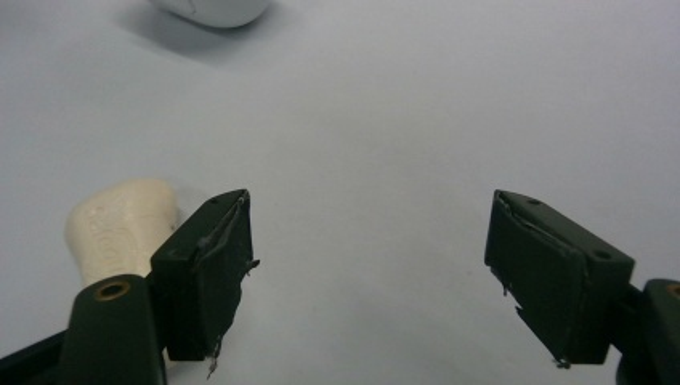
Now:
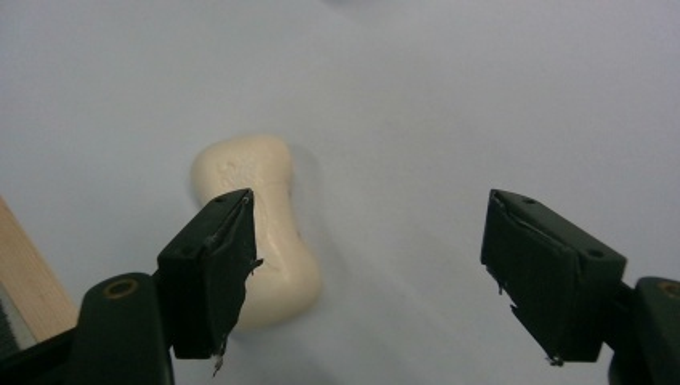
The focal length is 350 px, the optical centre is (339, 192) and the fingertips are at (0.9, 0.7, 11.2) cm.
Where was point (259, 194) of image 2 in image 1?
[128, 229]
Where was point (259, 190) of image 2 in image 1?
[129, 224]
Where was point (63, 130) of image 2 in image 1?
out of view
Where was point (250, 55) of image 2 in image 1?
[138, 119]
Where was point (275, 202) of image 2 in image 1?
[146, 235]
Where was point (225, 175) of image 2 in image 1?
[93, 220]
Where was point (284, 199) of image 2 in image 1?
[160, 232]
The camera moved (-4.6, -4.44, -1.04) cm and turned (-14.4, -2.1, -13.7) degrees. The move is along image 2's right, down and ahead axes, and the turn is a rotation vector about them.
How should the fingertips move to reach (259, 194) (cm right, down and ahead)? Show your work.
Match in image 1: (128, 229)
Lens distortion: small
With the camera's turn undone = (128, 229) rotated by (14.4, 2.1, 13.7) degrees = (148, 92)
Disparity in x = 148 - 259 = -111 px
Pixels from centre = 148 - 339 = -191 px
Depth = (focal length * move right - pixels from centre * move ahead) / disparity = (350 * (-4.6) - (-191) * (-1.04)) / (-111) = (-1610 - 198.64) / (-111) = -1808.64 / (-111) = 16.3 cm
Right of the camera = (x - centre x) * depth / focal length = (259 - 339) * 16.3 / 350 = -3.7 cm
Down from the camera = (y - centre y) * depth / focal length = (194 - 192) * 16.3 / 350 = 0.1 cm
Offset = (right, down, depth) - fingertips = (-3.7, 0.1, 16.3) - (0.9, 0.7, 11.2) = (-4.6, -0.6, 5.1) cm
If I closed now, would that point be between the fingertips? no
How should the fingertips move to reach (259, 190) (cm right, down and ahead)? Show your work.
Match in image 1: (129, 224)
Lens distortion: small
With the camera's turn undone = (129, 224) rotated by (14.4, 2.1, 13.7) degrees = (150, 87)
Disparity in x = 150 - 259 = -109 px
Pixels from centre = 150 - 339 = -189 px
Depth = (focal length * move right - pixels from centre * move ahead) / disparity = (350 * (-4.6) - (-189) * (-1.04)) / (-109) = (-1610 - 196.56) / (-109) = -1806.56 / (-109) = 16.6 cm
Right of the camera = (x - centre x) * depth / focal length = (259 - 339) * 16.6 / 350 = -3.8 cm
Down from the camera = (y - centre y) * depth / focal length = (190 - 192) * 16.6 / 350 = -0.1 cm
Offset = (right, down, depth) - fingertips = (-3.8, -0.1, 16.6) - (0.9, 0.7, 11.2) = (-4.7, -0.8, 5.4) cm
If I closed now, would that point be between the fingertips? no
